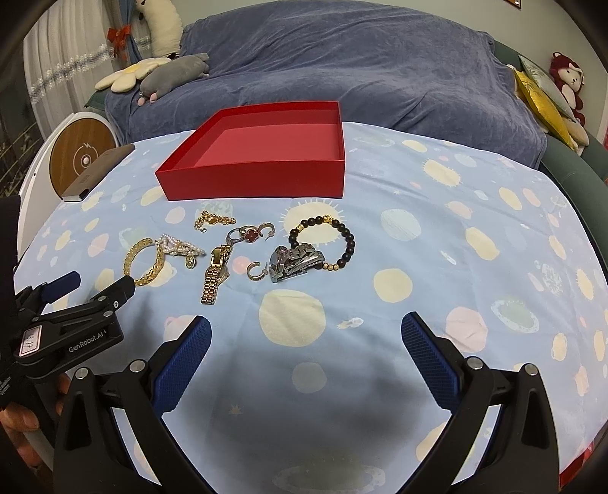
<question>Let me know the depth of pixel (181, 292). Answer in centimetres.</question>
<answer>about 19.4 centimetres</answer>
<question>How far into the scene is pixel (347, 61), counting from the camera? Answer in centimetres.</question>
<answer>about 85.6 centimetres</answer>
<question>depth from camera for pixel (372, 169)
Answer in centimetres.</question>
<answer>about 29.9 centimetres</answer>
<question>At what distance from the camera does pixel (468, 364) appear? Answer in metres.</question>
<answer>about 0.060 metres</answer>
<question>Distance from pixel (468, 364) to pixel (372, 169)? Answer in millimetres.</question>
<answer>about 283 millimetres</answer>
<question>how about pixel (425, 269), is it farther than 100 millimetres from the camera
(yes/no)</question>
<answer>yes</answer>
